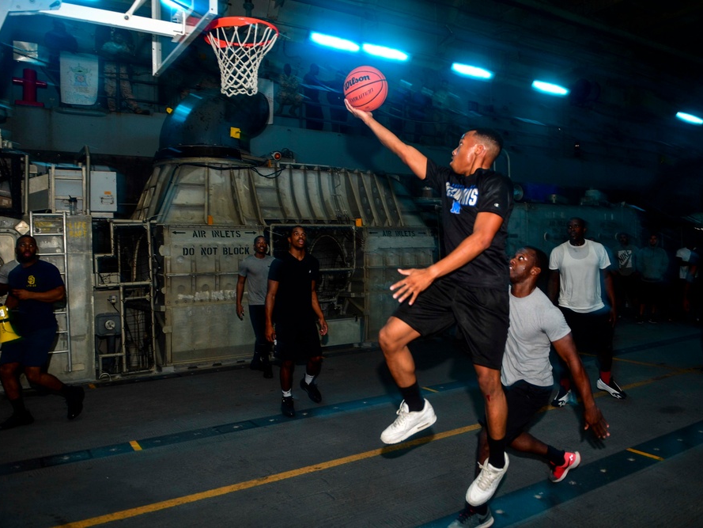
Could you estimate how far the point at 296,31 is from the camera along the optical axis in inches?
577

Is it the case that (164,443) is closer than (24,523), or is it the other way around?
(24,523)

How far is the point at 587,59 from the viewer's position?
1957 centimetres

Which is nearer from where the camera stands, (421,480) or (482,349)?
(482,349)

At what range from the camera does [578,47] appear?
18.5 meters

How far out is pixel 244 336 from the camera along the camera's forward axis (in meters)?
9.27

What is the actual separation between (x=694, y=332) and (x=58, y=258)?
1246 cm

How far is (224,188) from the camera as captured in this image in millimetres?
9805

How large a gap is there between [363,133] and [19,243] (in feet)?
38.9

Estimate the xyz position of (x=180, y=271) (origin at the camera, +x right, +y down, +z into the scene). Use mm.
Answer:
(-2725, 126, 8670)

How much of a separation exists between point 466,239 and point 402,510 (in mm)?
2140

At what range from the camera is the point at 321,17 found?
49.0 feet

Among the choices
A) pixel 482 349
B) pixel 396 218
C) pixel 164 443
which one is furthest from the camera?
pixel 396 218

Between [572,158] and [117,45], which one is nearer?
[117,45]

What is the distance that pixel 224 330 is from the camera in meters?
9.07

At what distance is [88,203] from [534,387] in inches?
272

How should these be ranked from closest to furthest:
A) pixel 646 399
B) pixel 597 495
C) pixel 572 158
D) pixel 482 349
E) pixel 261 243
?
pixel 482 349, pixel 597 495, pixel 646 399, pixel 261 243, pixel 572 158

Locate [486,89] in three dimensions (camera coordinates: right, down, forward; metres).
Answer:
(4.78, -6.18, 19.28)

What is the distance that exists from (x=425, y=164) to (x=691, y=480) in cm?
346

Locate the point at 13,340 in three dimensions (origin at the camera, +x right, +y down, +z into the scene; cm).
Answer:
(-373, 85, 598)

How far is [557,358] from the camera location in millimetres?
9219

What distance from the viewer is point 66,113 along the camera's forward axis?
1183cm

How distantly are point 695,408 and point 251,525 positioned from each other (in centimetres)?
557
